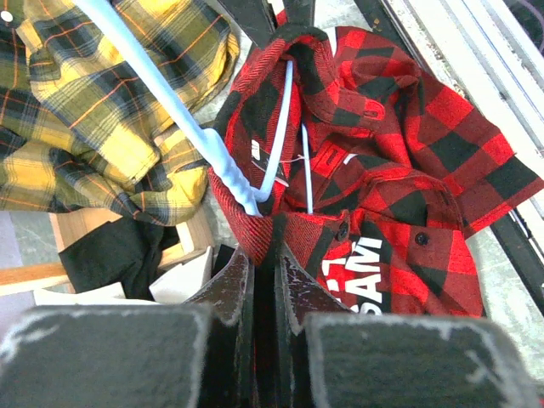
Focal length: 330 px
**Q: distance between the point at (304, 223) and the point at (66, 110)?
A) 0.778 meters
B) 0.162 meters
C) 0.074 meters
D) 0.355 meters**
D

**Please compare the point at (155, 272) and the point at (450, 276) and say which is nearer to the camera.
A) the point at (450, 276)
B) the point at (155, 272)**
A

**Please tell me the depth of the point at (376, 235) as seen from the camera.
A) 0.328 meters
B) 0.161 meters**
A

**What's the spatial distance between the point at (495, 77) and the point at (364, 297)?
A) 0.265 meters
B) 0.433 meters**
A

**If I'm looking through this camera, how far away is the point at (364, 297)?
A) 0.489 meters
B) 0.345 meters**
B

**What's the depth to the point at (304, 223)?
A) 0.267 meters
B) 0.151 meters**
B

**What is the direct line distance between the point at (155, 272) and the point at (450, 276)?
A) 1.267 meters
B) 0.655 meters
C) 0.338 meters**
C

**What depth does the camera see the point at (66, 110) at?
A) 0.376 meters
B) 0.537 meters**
A

